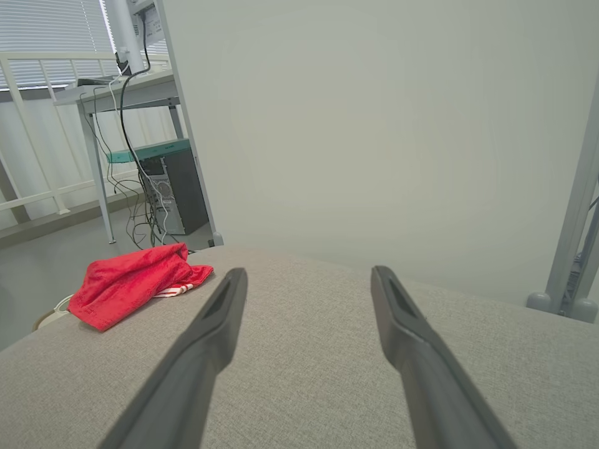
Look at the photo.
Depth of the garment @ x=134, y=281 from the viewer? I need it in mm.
460
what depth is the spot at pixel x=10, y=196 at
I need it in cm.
189.4
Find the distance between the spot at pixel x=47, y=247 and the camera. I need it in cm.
188.2
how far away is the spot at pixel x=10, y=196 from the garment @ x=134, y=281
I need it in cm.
212.2
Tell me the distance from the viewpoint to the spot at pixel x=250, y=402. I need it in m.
0.269
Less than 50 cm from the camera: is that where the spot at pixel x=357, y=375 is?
Yes
